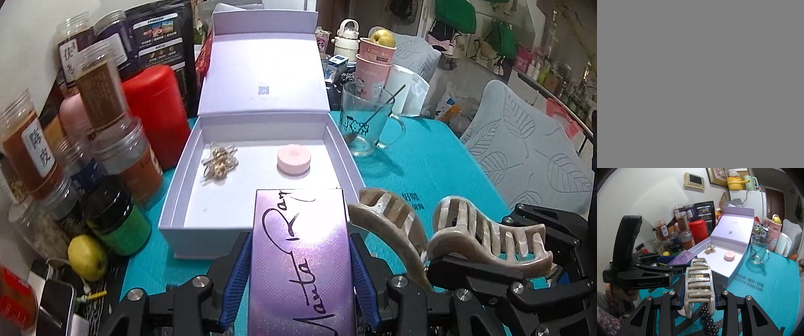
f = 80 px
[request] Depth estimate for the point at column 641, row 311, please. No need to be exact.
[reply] 4cm
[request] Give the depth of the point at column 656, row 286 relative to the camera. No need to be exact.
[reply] 9cm
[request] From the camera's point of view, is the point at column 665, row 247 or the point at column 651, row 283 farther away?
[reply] The point at column 665, row 247
